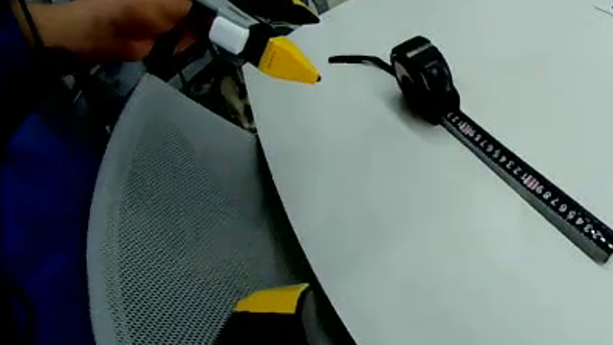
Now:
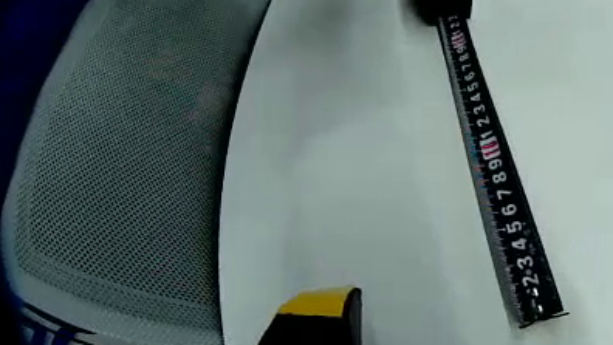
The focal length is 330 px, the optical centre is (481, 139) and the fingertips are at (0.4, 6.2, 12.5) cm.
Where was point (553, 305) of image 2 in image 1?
out of view
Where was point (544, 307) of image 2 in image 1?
[611, 244]
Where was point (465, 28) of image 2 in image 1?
[464, 117]
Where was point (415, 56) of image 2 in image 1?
[442, 153]
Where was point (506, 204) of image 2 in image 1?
[560, 206]
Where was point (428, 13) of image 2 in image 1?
[430, 117]
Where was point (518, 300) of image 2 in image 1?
[597, 246]
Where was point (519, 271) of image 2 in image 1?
[588, 233]
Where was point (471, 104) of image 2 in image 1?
[503, 164]
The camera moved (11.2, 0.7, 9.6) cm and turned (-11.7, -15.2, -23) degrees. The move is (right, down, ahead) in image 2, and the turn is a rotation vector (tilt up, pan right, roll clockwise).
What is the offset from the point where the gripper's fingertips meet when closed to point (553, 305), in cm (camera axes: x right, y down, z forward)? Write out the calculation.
Same point in image 1: out of view, so can't triangulate
Depth ~ 14.1 cm
Right of the camera ~ 3.5 cm
Down from the camera ~ 8.0 cm
Offset = (right, down, depth) - fingertips = (3.5, 8.0, 14.1) - (0.4, 6.2, 12.5) = (3.1, 1.8, 1.6) cm
Between the fingers? no
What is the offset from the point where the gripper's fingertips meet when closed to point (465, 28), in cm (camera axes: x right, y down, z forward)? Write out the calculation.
Same point in image 1: (464, 117)
Lens distortion: small
Without the rotation = (464, 117) rotated by (11.7, 15.2, 23) degrees = (576, 60)
Shift in x = 576 - 465 = 111 px
Pixels from centre = 576 - 481 = 95 px
Depth = (focal length * move right - pixels from centre * move ahead) / shift = (330 * 11.2 - 95 * 9.6) / 111 = (3696 - 912) / 111 = 2784 / 111 = 25.1 cm
Right of the camera ~ -1.3 cm
Down from the camera ~ -8.8 cm
Offset = (right, down, depth) - fingertips = (-1.3, -8.8, 25.1) - (0.4, 6.2, 12.5) = (-1.7, -15.0, 12.6) cm
Between the fingers? no
